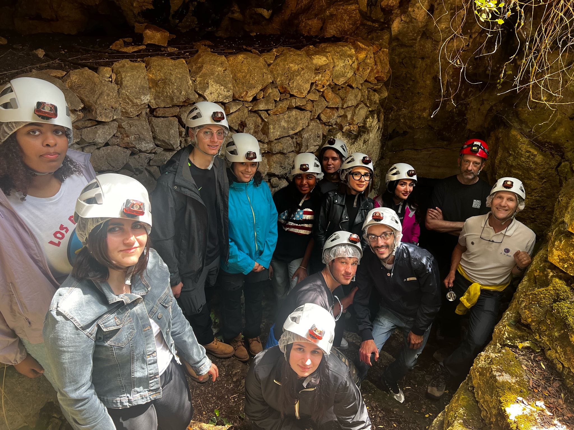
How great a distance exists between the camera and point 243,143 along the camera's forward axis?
3371mm

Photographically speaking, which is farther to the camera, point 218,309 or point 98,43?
point 218,309

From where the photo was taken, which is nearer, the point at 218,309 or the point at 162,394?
the point at 162,394

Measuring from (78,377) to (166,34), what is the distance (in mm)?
3385

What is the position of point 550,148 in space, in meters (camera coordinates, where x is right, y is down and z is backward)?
(3.03, -0.76, -4.23)

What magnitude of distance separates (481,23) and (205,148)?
12.4 ft

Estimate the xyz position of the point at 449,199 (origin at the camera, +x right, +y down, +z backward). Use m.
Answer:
(1.77, -0.17, -4.01)

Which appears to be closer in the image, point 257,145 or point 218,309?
point 257,145

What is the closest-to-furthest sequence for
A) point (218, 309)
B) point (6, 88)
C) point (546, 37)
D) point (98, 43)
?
point (6, 88)
point (546, 37)
point (98, 43)
point (218, 309)

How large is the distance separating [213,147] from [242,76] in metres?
1.20

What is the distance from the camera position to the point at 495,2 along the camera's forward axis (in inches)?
112

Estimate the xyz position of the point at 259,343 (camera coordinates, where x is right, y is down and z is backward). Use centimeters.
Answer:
(-30, 140, -402)

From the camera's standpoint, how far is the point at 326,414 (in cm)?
261

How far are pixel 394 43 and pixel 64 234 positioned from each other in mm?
4572

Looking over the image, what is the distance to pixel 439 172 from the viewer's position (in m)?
5.48

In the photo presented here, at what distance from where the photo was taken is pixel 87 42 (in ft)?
11.8

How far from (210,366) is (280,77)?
117 inches

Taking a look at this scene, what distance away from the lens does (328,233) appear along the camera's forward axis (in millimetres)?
3705

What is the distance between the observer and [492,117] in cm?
488

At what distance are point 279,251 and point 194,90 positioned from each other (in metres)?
1.83

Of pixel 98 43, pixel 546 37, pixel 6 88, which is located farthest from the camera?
pixel 98 43

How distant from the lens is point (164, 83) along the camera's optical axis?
11.0ft

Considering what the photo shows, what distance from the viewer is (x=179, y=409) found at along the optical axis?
7.82ft
